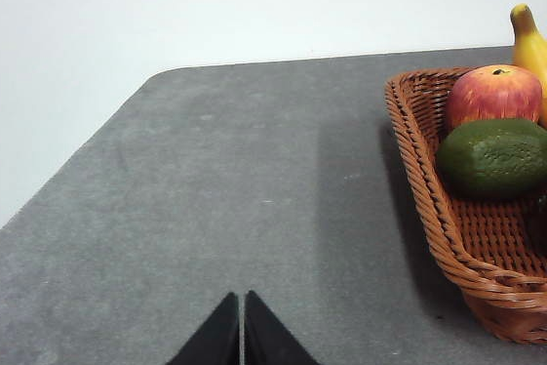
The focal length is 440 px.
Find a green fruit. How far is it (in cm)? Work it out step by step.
Location: (493, 159)
Opposite edges: (491, 120), (491, 198)
Size in pixels = 198 - 120 = 78 px
Real size ≈ 5.5 cm
Depth = focal length * real size / size in pixels = 440 * 5.5 / 78 = 31.0 cm
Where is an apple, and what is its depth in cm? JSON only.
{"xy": [493, 91], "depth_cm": 33.6}
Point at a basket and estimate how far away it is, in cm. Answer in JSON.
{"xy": [481, 246], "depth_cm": 28.5}
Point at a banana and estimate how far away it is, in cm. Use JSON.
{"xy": [530, 44], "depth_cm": 36.3}
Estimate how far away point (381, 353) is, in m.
0.239
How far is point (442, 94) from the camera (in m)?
0.413
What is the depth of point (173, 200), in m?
0.393
